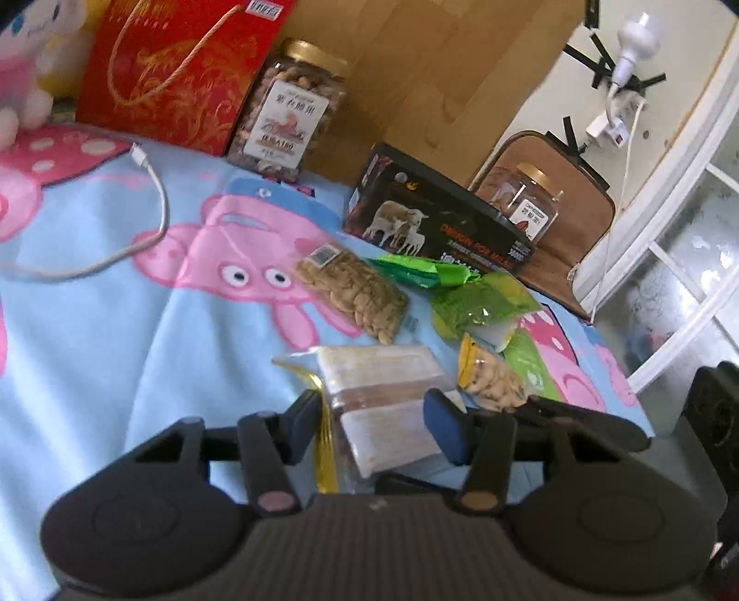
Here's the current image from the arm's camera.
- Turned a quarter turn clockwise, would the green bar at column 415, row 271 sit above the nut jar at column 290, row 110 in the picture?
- No.
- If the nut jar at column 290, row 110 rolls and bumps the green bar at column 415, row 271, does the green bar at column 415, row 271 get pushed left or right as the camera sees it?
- Right.
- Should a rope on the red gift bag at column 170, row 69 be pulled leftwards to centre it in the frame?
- No.
